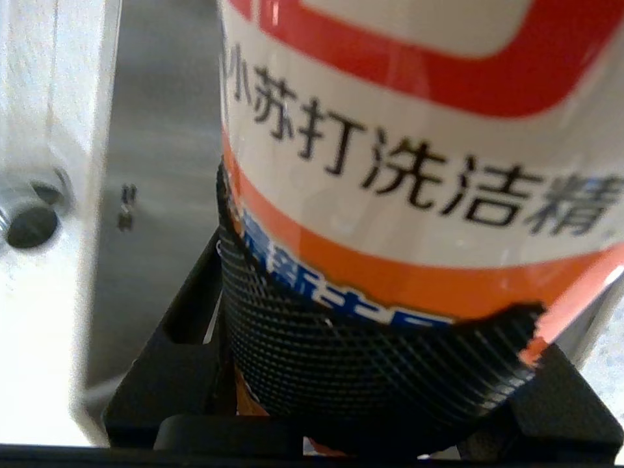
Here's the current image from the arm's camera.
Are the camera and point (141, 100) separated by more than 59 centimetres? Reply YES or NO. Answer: NO.
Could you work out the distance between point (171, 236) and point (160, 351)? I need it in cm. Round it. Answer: 43
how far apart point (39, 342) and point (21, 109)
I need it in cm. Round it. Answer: 26
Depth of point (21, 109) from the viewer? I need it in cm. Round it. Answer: 41
